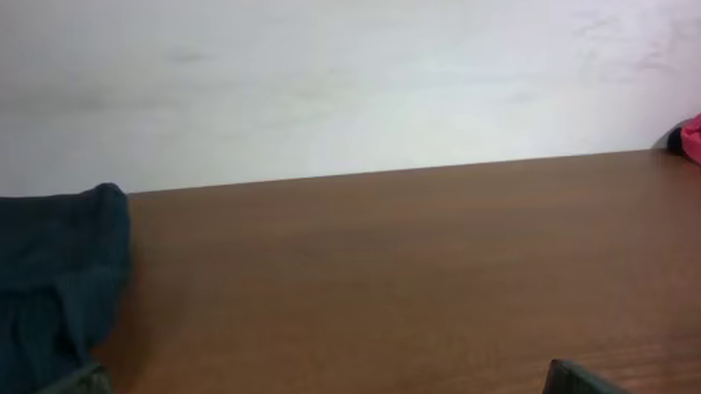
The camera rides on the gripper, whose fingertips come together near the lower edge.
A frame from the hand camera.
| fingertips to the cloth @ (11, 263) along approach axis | 0.25 meters |
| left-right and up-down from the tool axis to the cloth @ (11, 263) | left 0.27 meters; down 0.12 meters |
